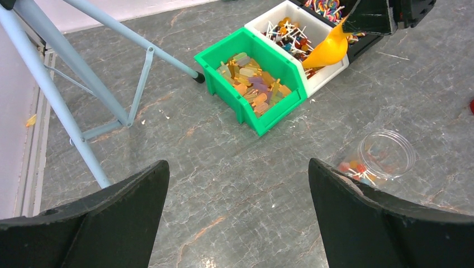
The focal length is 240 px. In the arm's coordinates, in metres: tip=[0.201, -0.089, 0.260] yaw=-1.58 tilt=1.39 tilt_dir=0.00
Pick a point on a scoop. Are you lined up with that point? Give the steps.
Scoop: at (330, 52)
Going straight down, the gripper lands at: (247, 226)
Error right in the image ≈ 0.141 m
Error up in the image ≈ 0.243 m
Image right, in the arm's axes = (cos(yaw), sin(yaw)) = (cos(-1.58), sin(-1.58)) = (-0.009, -1.000)
Image up, in the arm's axes = (-sin(yaw), cos(yaw)) = (1.000, -0.009)
Move = error right × image right + error up × image up = 0.141 × (-0.009, -1.000) + 0.243 × (1.000, -0.009) = (0.242, -0.143) m
Target = tip + move = (0.201, -0.089) + (0.242, -0.143) = (0.443, -0.232) m
Length of the move = √(0.242² + (-0.143)²) = 0.281 m
Lined up (within 0.02 m)? 0.281 ≥ 0.02, so no
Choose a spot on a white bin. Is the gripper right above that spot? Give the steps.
White bin: at (318, 29)
Going straight down, the gripper lands at: (247, 226)
Error right in the image ≈ 0.149 m
Error up in the image ≈ 0.350 m
Image right, in the arm's axes = (cos(yaw), sin(yaw)) = (cos(-1.58), sin(-1.58)) = (-0.009, -1.000)
Image up, in the arm's axes = (-sin(yaw), cos(yaw)) = (1.000, -0.009)
Move = error right × image right + error up × image up = 0.149 × (-0.009, -1.000) + 0.350 × (1.000, -0.009) = (0.349, -0.152) m
Target = tip + move = (0.201, -0.089) + (0.349, -0.152) = (0.550, -0.241) m
Length of the move = √(0.349² + (-0.152)²) = 0.381 m
Lined up (within 0.02 m)? 0.381 ≥ 0.02, so no
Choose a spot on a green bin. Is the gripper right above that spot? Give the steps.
Green bin: at (241, 42)
Going straight down, the gripper lands at: (247, 226)
Error right in the image ≈ -0.003 m
Error up in the image ≈ 0.330 m
Image right, in the arm's axes = (cos(yaw), sin(yaw)) = (cos(-1.58), sin(-1.58)) = (-0.009, -1.000)
Image up, in the arm's axes = (-sin(yaw), cos(yaw)) = (1.000, -0.009)
Move = error right × image right + error up × image up = -0.003 × (-0.009, -1.000) + 0.330 × (1.000, -0.009) = (0.330, 0.000) m
Target = tip + move = (0.201, -0.089) + (0.330, 0.000) = (0.531, -0.089) m
Length of the move = √(0.330² + 0.000²) = 0.330 m
Lined up (within 0.02 m)? 0.330 ≥ 0.02, so no
